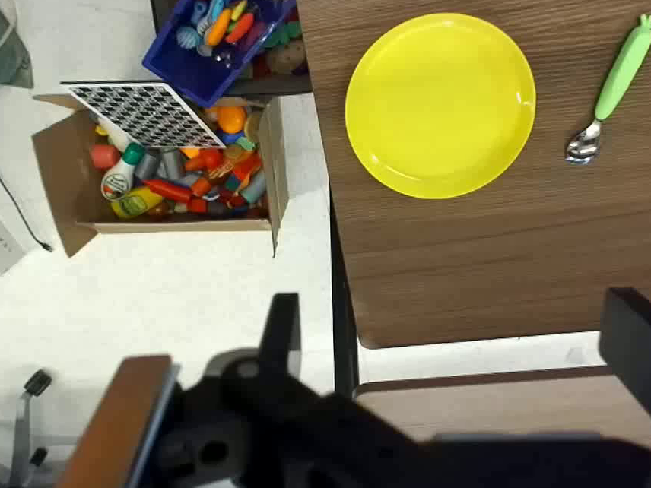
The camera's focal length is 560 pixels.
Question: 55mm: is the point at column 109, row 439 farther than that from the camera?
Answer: Yes.

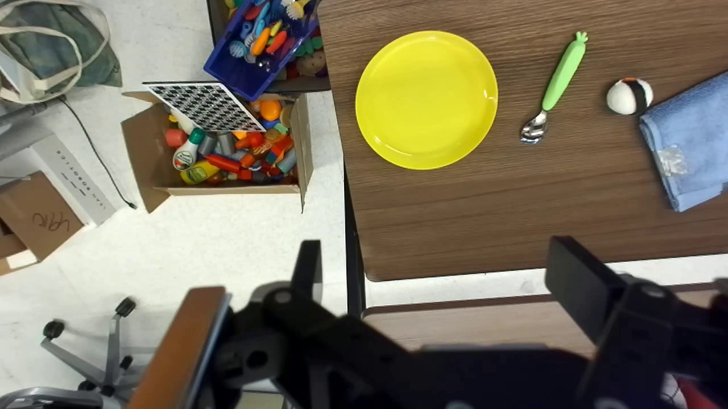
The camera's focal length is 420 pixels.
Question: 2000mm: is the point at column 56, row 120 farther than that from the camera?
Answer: No.

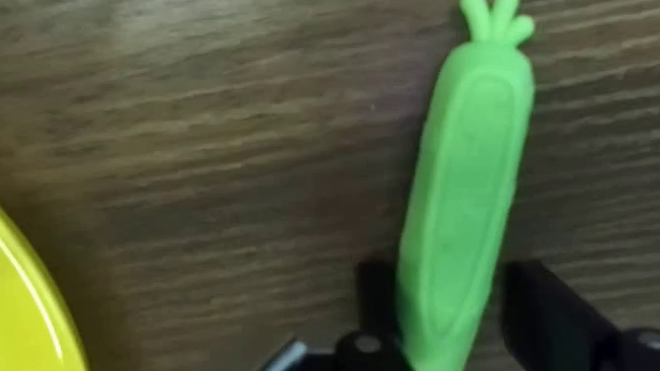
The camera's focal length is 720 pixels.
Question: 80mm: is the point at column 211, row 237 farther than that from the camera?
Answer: Yes.

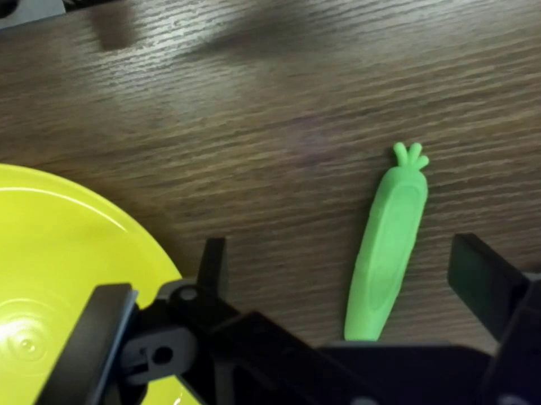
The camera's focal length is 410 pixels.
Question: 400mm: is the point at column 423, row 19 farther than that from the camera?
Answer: No.

